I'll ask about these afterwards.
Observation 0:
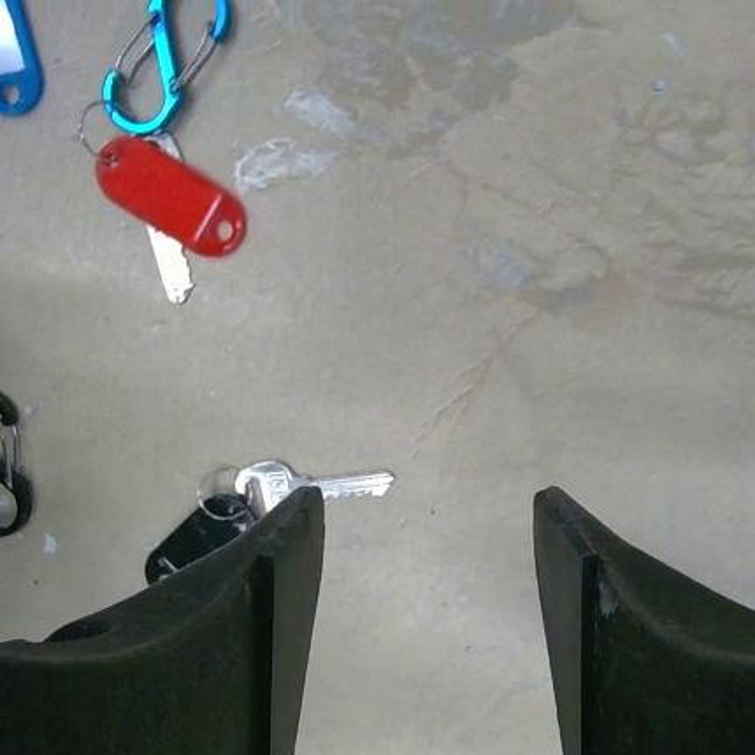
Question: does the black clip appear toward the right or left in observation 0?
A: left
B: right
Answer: A

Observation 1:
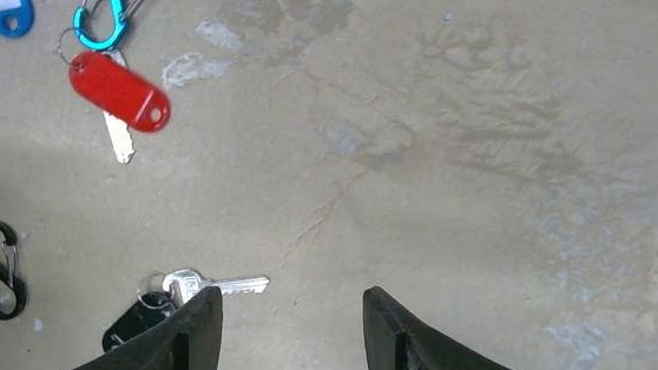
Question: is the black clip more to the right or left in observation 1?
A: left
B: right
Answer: A

